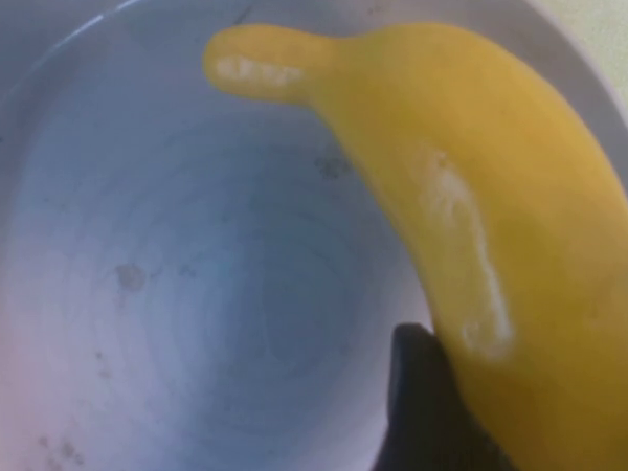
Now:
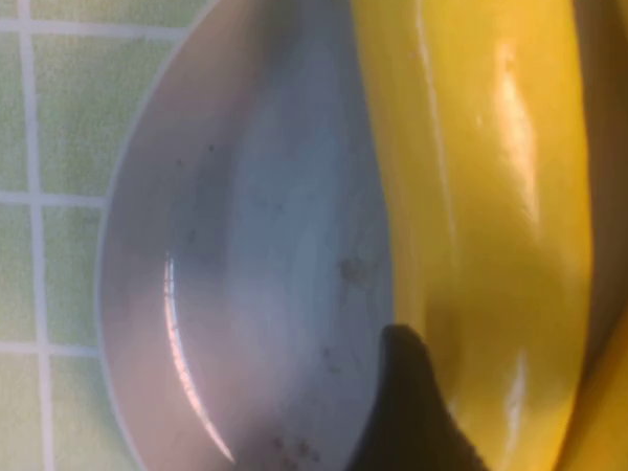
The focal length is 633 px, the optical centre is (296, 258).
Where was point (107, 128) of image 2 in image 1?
out of view
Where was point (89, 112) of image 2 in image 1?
out of view
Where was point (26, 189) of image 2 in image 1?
out of view
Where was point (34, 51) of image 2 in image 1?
out of view
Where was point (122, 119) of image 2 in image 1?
out of view
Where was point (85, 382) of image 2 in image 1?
out of view
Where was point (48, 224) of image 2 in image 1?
out of view
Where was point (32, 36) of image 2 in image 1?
out of view
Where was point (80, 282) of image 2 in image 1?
out of view
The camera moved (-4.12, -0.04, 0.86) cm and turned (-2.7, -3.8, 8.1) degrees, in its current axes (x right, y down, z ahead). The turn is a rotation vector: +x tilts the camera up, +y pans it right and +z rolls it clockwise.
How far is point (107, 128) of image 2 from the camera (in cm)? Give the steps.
Match in image 1: out of view, so can't triangulate
Estimated depth ≈ 15.7 cm
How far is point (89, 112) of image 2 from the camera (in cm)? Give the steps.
Match in image 1: out of view, so can't triangulate
Estimated depth ≈ 15.6 cm
